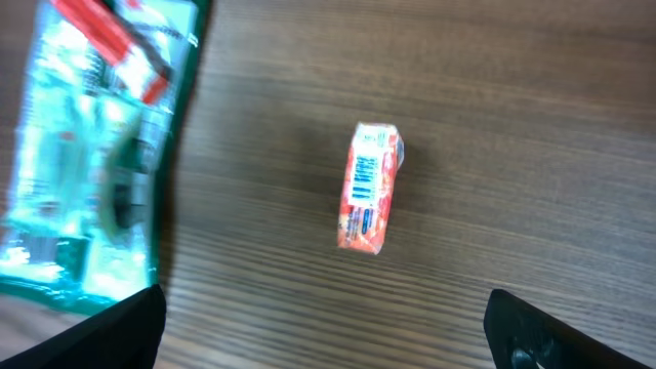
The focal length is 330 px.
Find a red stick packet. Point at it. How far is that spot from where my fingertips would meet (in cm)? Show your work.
Where the fingertips would meet: pixel (324, 305), depth ≈ 9.5 cm
Red stick packet: pixel (376, 144), depth ≈ 18.2 cm
Ahead = object depth - fingertip depth = 18.2 - 9.5 = 8.7 cm
Right of the fingertips ≈ 2.9 cm
Down from the fingertips ≈ -5.7 cm
Total distance = √(ahead² + right² + down²) = √(8.7² + 2.9² + (-5.7)²) = 10.8 cm
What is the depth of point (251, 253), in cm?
25.8
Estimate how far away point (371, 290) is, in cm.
24.5
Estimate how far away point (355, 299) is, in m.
0.247
